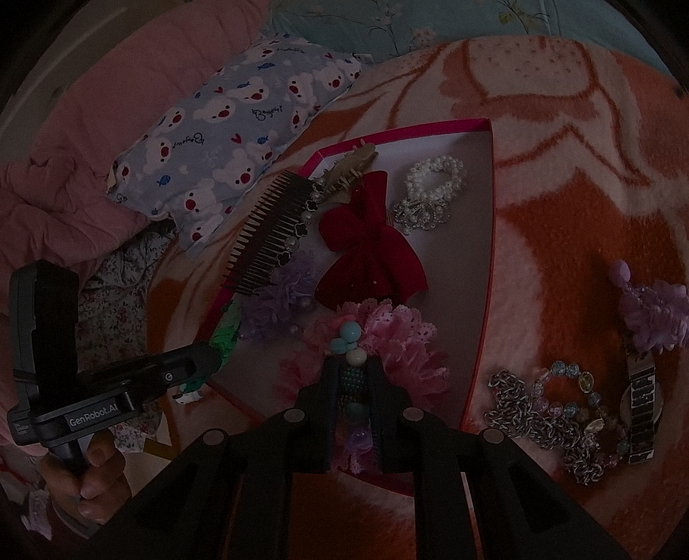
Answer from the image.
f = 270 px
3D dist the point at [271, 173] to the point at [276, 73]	21 cm
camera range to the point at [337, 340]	12 cm
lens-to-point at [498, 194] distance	17 cm
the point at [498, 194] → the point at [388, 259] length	11 cm
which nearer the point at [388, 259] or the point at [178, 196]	the point at [388, 259]
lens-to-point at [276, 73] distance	35 cm
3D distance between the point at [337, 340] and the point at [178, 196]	42 cm
